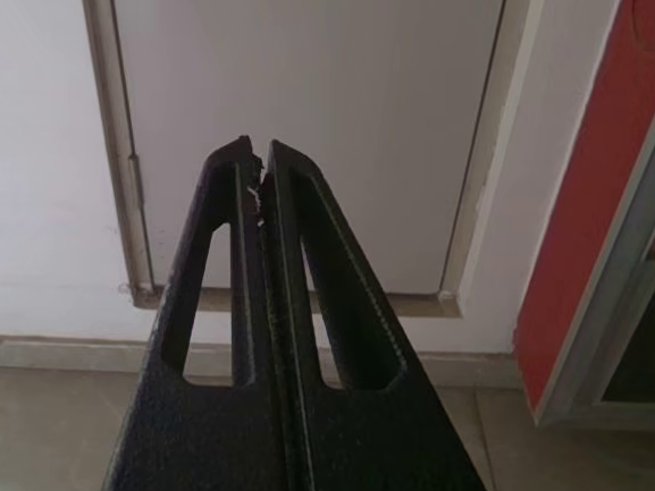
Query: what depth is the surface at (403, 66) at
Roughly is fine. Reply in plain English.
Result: Close to 104 centimeters.
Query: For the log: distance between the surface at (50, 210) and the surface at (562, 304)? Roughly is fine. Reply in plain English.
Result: 79 centimeters
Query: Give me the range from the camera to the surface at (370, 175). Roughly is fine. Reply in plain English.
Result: Somewhere near 117 centimeters.
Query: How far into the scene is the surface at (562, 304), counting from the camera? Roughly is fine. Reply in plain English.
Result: Close to 114 centimeters.
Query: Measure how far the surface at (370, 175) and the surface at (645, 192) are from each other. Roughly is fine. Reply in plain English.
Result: Around 39 centimeters.
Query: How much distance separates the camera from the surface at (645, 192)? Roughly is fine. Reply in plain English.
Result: The surface at (645, 192) sits about 92 centimeters away.
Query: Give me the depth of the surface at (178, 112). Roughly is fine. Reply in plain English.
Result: 107 centimeters or so.
